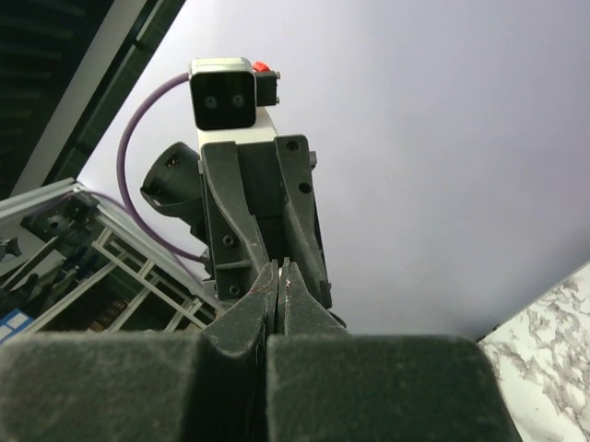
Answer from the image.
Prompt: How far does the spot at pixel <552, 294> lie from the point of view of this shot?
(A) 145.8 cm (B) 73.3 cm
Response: (B) 73.3 cm

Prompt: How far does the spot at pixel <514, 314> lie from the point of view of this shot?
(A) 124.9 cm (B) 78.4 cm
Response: (B) 78.4 cm

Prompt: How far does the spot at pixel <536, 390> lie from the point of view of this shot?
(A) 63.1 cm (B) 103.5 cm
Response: (A) 63.1 cm

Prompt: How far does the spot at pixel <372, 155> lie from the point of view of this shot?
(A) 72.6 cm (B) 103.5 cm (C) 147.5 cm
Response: (A) 72.6 cm

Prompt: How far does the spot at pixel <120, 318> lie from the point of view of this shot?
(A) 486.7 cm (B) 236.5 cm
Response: (B) 236.5 cm

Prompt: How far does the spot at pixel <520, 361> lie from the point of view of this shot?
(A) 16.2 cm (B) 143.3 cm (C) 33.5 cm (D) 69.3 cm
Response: (D) 69.3 cm

